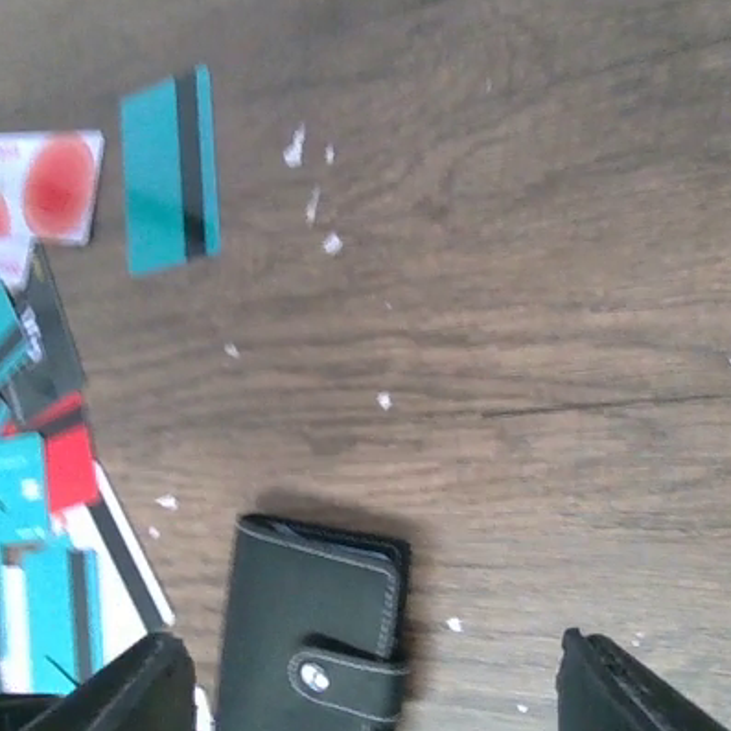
Need to align with the red circle near (59,186): what's my horizontal and vertical correction? [mm] Answer in a sentence.
The lateral and vertical move bringing the gripper in line with the red circle near (59,186) is 159 mm left and 25 mm up.
State the distance between the gripper fingertips and the white card near (13,151). [mm] Answer in a sentence.
From the end effector fingertips to the white card near (13,151) it is 382 mm.
From the fingertips, how far forward (along the gripper axis) is the card holder near (313,665)? [mm] Answer in a sentence.
The fingertips would draw even with the card holder near (313,665) after a forward move of 123 mm.
What lateral correction lines the TCP up with the card holder near (313,665)? [mm] Answer in a sentence.
With respect to the gripper tips, the lateral displacement of the card holder near (313,665) is 21 mm left.
The red circle near (59,186) is how far from the camera? [mm] Answer in a sentence.
From the viewpoint of this photo, the red circle near (59,186) is 360 mm away.
